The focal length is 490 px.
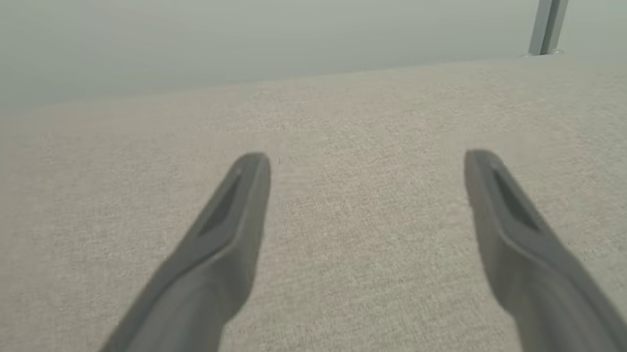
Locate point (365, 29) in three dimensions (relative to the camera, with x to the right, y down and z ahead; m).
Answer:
(0.079, -0.226, 0.741)

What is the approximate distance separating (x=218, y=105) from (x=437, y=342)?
254mm

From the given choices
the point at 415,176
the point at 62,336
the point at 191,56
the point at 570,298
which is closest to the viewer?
the point at 570,298

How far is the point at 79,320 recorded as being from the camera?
0.728 ft

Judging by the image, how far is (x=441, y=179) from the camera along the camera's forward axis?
290 mm

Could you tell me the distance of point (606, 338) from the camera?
6.0 centimetres

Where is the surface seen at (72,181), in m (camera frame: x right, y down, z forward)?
(-0.139, 0.002, 0.306)

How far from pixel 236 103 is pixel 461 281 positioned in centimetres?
23.3

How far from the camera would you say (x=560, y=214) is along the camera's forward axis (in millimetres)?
260

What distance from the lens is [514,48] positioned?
81.8 centimetres

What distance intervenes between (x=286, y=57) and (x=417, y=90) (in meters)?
0.375

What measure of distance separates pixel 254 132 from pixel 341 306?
0.161 m

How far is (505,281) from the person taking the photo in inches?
3.16

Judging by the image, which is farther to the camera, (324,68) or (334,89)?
(324,68)

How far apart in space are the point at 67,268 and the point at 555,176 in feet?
0.877

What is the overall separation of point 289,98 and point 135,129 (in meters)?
0.113

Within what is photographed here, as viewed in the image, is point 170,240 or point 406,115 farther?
point 406,115

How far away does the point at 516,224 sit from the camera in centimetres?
8.1

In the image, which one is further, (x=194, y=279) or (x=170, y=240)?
(x=170, y=240)

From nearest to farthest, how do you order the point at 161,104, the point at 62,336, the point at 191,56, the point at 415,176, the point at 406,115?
the point at 62,336, the point at 415,176, the point at 406,115, the point at 161,104, the point at 191,56

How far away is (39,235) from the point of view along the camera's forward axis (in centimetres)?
26.6

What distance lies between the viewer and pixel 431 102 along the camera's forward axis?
38.4 cm

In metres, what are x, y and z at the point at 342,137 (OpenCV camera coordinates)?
(0.020, -0.026, 0.335)
